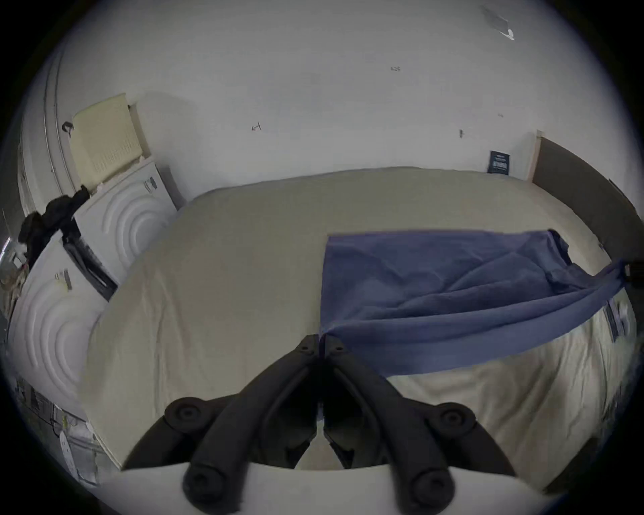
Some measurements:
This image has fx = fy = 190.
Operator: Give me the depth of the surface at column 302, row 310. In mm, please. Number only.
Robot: 291
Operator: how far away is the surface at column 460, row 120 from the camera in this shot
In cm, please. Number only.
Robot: 58.5
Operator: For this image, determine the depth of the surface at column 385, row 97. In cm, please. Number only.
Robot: 58.4
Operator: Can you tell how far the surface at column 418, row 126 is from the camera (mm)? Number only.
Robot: 650
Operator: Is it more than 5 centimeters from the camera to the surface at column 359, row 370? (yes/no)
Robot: Yes.
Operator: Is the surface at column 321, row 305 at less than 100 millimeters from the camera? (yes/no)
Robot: No.
